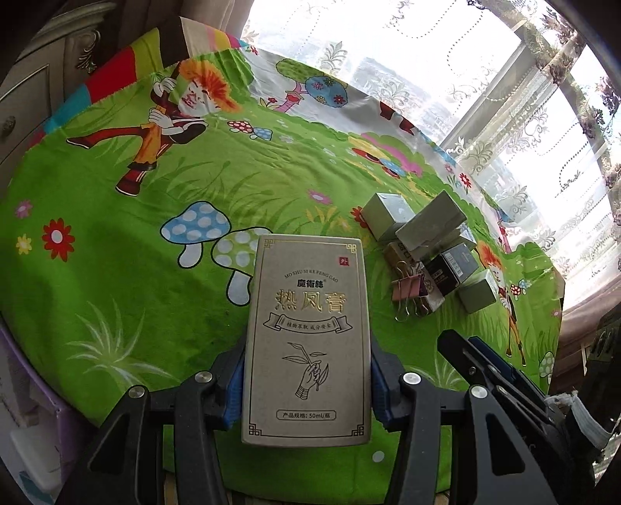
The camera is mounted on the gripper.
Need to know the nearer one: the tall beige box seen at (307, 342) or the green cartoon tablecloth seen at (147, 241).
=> The tall beige box.
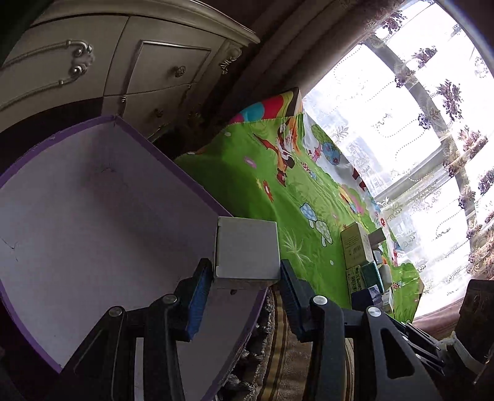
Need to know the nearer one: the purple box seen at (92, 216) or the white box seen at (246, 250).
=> The white box.
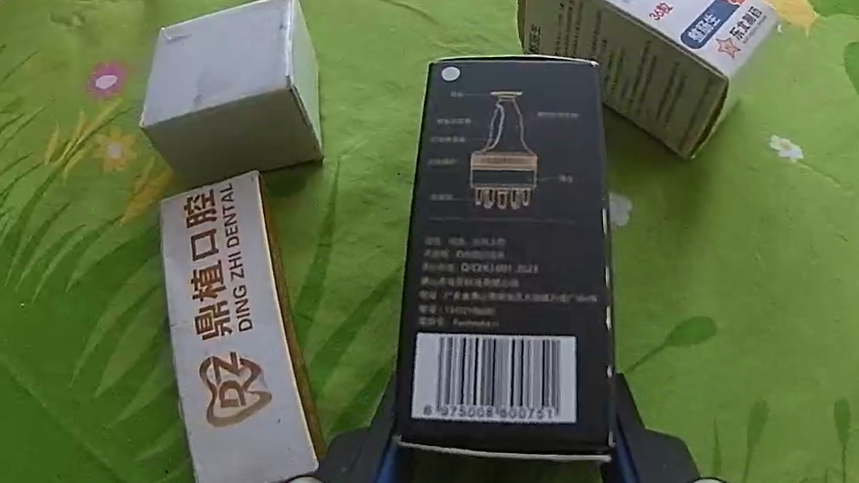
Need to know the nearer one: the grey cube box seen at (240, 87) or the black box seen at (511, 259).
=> The black box.
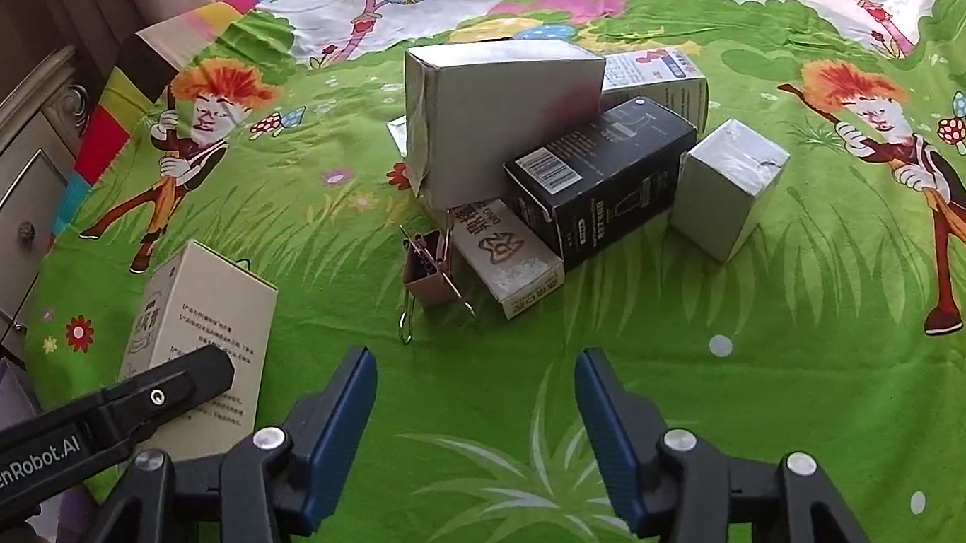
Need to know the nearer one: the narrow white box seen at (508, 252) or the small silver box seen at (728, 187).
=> The small silver box.
